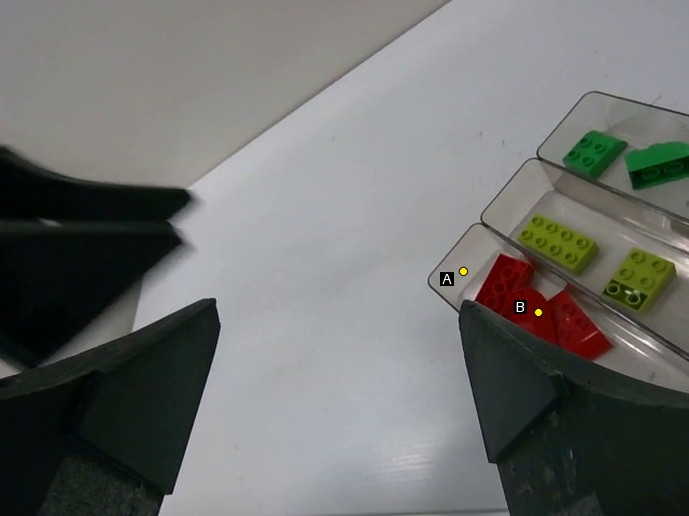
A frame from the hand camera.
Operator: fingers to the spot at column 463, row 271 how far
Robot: 308 mm
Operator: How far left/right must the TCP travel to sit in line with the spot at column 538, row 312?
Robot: Right: 164 mm
